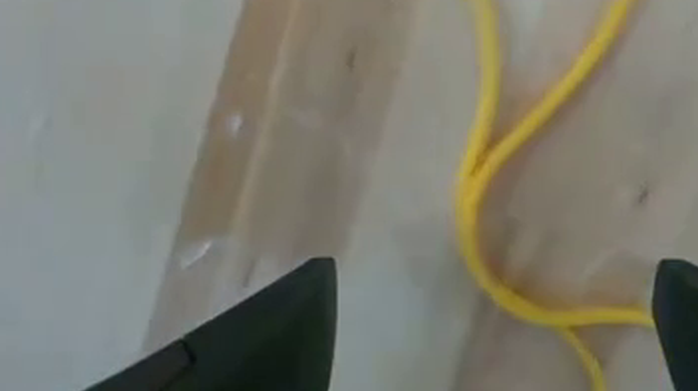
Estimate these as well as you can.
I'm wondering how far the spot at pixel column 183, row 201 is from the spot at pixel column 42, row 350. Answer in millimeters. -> 38
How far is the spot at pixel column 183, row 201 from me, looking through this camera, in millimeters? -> 114
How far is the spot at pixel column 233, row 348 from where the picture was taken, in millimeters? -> 75
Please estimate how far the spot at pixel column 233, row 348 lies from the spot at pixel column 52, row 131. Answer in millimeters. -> 55
